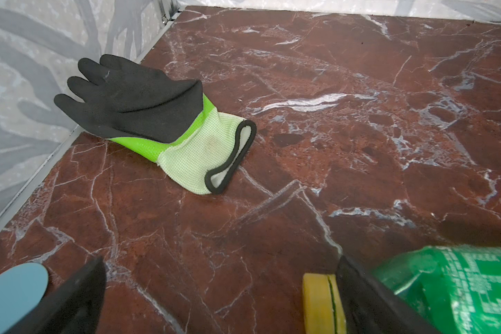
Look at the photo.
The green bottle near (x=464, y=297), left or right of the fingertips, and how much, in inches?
About 4.5 inches to the right, I think.

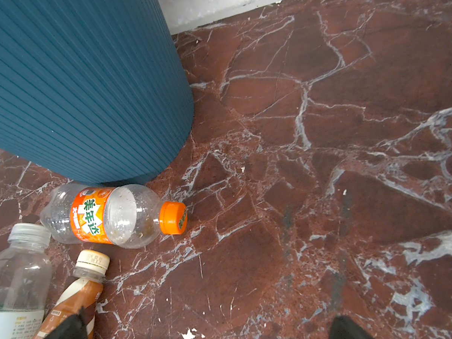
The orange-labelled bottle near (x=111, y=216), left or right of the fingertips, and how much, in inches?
About 3.4 inches to the left, I think.

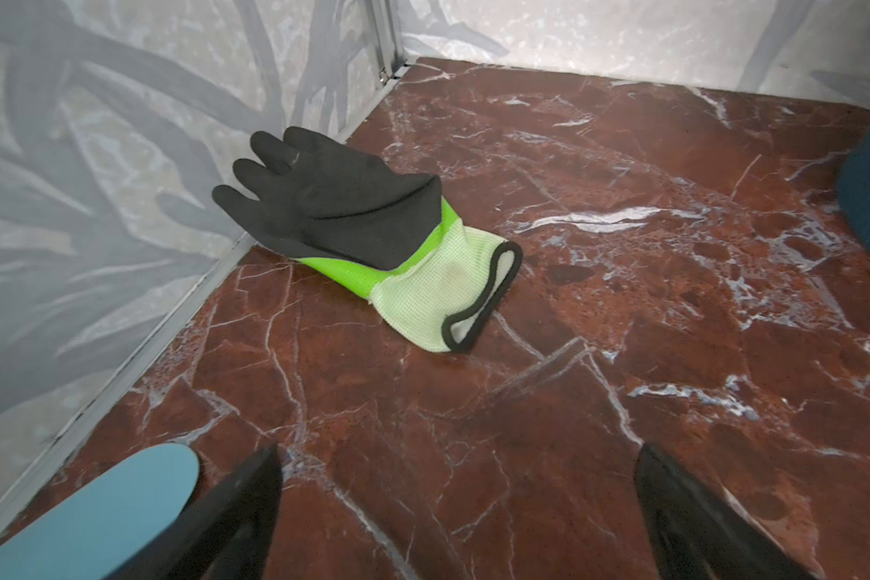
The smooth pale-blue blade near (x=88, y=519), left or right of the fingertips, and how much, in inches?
About 6.0 inches to the left, I think.

